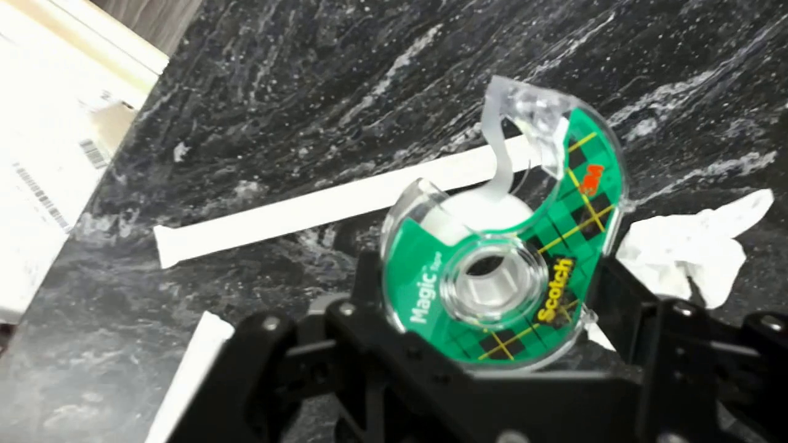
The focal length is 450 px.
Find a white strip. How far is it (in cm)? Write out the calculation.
Location: (460, 170)
Endpoints: (158, 247), (495, 165)
Span in pixels = √((495 − 158)² + (247 − 165)²) = 347 px
True span ≈ 19.6 cm
Depth = focal length × true span / span in pixels = 450 × 19.6 / 347 = 25.4 cm
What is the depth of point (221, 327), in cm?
27.9
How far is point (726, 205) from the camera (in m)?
0.272
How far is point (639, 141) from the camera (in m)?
0.252
